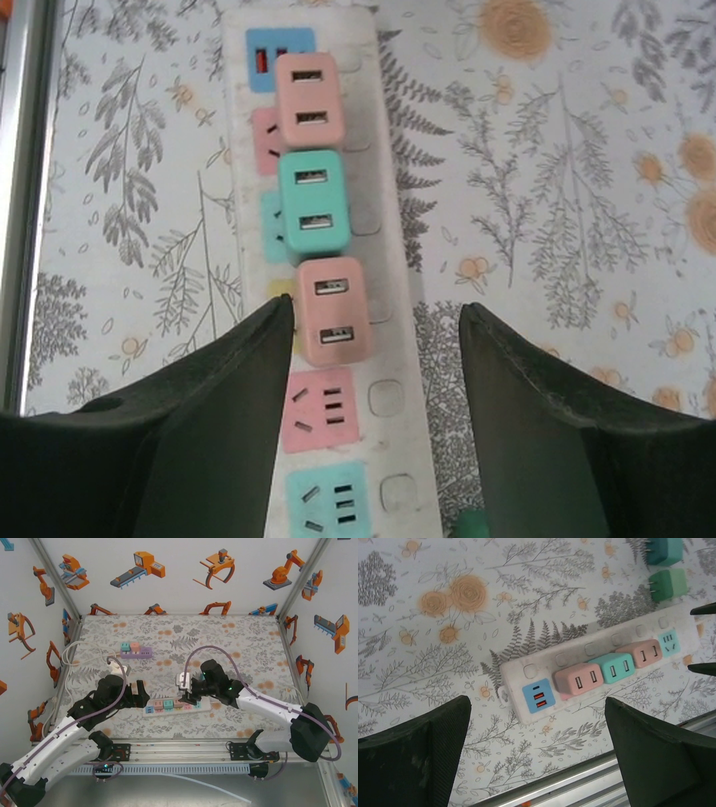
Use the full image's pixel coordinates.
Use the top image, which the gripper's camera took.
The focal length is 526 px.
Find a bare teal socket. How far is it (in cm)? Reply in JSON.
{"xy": [326, 508], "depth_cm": 22.6}
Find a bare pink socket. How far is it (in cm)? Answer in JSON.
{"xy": [319, 410], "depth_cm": 23.2}
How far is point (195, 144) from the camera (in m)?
0.274
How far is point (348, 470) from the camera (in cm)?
23.0
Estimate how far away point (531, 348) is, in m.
0.105
